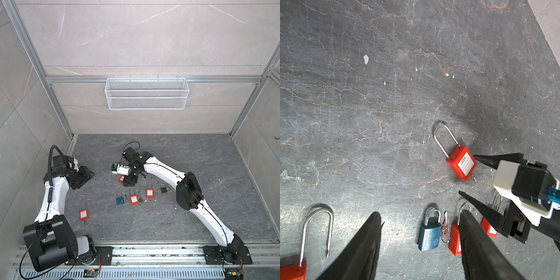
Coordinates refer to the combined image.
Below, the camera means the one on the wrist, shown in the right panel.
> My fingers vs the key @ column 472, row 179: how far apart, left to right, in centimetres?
right 10.7cm
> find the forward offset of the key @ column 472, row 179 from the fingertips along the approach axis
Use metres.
0.182m
